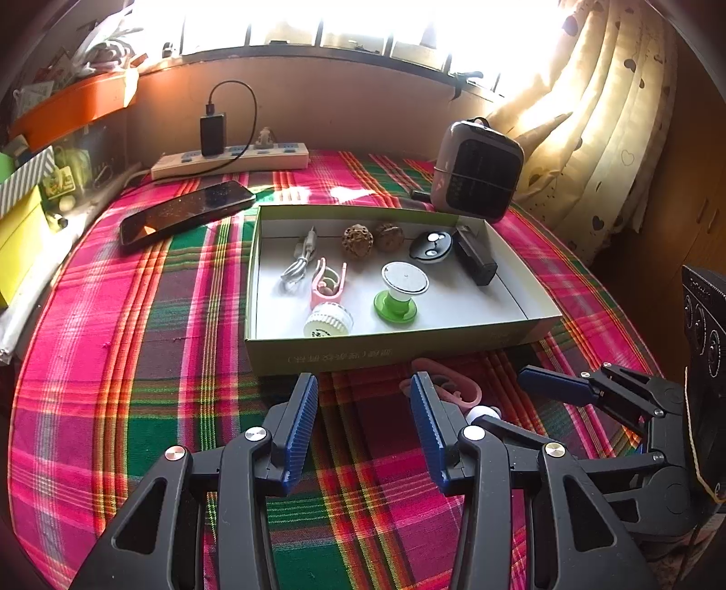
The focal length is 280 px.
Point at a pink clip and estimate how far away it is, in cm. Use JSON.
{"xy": [329, 285], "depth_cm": 19.8}
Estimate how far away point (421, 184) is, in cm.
42.9
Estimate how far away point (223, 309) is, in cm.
18.3
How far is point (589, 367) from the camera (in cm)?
20.9
